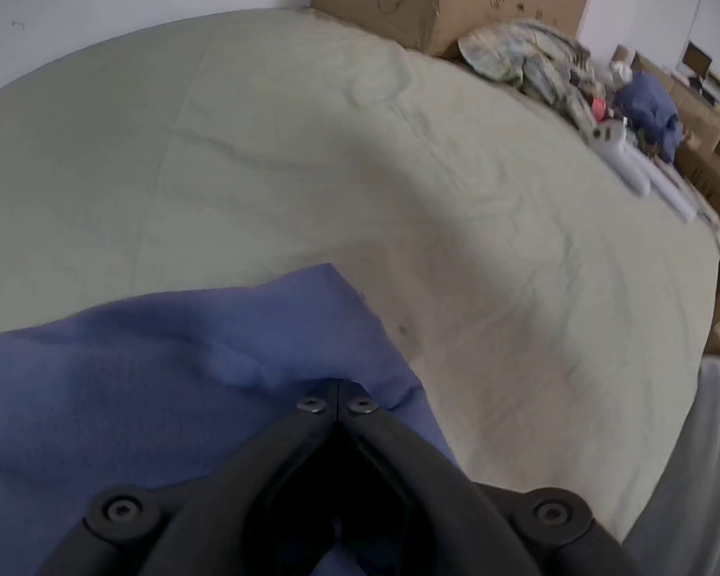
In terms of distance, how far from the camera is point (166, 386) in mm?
120

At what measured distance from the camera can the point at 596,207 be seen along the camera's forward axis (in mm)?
267

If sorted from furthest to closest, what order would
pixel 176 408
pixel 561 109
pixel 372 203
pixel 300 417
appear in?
pixel 561 109, pixel 372 203, pixel 176 408, pixel 300 417

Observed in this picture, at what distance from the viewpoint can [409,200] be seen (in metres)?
0.22

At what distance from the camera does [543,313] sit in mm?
185

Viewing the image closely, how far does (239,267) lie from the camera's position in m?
0.17

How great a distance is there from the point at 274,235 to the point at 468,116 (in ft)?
0.93

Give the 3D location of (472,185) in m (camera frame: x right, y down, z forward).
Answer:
(0.096, -0.083, 0.241)

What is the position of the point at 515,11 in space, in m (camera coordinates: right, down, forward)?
(0.340, -0.554, 0.416)

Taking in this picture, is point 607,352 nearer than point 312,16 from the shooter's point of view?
Yes

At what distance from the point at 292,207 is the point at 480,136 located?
227 millimetres

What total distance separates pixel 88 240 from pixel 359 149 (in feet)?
0.73

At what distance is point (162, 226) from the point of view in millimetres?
174

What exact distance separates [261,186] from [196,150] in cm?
8.0

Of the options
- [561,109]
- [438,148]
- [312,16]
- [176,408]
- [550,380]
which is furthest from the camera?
[312,16]

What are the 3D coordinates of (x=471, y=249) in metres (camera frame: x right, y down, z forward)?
(0.076, -0.025, 0.204)

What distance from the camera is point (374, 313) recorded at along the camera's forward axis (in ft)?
0.51

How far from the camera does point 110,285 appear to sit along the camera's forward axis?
0.481 ft

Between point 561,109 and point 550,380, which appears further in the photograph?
point 561,109

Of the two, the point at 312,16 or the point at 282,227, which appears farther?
the point at 312,16

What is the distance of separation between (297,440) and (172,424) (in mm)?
77

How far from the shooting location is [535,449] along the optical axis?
5.47 inches

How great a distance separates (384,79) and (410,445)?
1.346 feet
